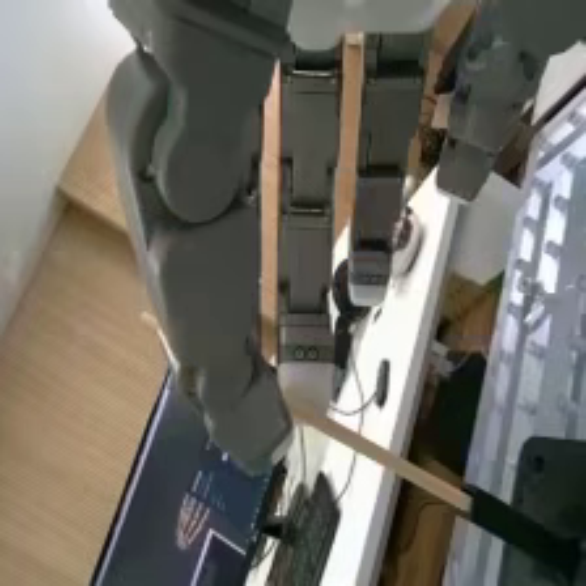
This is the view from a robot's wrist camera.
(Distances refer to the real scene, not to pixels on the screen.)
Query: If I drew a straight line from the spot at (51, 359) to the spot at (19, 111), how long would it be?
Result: approx 3.9 ft
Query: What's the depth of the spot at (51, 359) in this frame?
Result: Its depth is about 7.9 ft.
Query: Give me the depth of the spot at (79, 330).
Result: Roughly 8.1 ft.
